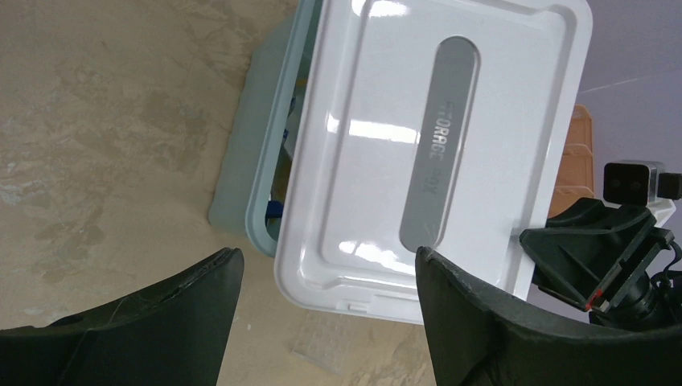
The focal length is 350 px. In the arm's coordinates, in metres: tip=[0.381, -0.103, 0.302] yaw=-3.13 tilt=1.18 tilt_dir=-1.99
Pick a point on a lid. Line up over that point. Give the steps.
Lid: pixel (444, 80)
Where the gripper would land: (133, 252)
Gap right in the image ≈ 0.121 m
Gap up in the image ≈ 0.130 m
Image right, in the arm's axes = (cos(yaw), sin(yaw)) = (cos(-3.13), sin(-3.13)) = (-1.000, -0.012)
Image up, in the arm's axes = (-sin(yaw), cos(yaw)) = (0.012, -1.000)
Move = gap right · image right + gap up · image up = 0.121 · (-1.000, -0.012) + 0.130 · (0.012, -1.000) = (-0.119, -0.131) m
Target = tip + move = (0.381, -0.103) + (-0.119, -0.131) = (0.262, -0.234) m
Distance to move = √((-0.119)² + (-0.131)²) = 0.177 m
Lined up before moving (within 0.02 m)? 0.177 ≥ 0.02, so no
